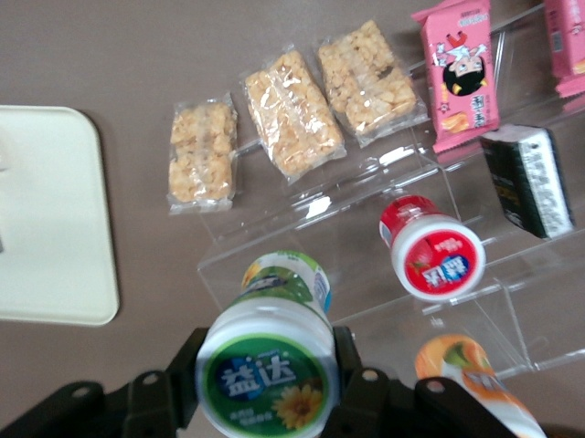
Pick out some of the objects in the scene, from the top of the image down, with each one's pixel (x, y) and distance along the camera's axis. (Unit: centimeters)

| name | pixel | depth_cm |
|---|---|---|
| pink snack package | [455, 34] | 27.7 |
| wrapped rice cracker snack | [297, 130] | 33.1 |
| black box | [527, 180] | 23.2 |
| white tray | [58, 265] | 43.7 |
| clear acrylic display rack | [526, 312] | 40.6 |

